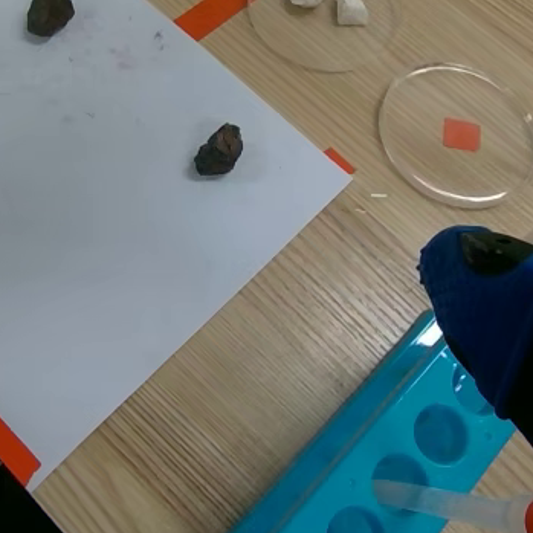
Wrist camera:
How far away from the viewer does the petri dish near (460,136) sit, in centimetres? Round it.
Approximately 35 cm.
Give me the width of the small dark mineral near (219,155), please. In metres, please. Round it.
I'd say 0.02 m.
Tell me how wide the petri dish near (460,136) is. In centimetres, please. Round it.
About 10 cm across.
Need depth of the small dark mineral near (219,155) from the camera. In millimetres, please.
I'd estimate 305 mm.
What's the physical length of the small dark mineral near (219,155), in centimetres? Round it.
Probably 3 cm.
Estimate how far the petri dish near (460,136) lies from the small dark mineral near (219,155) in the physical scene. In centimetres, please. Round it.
Somewhere around 15 cm.
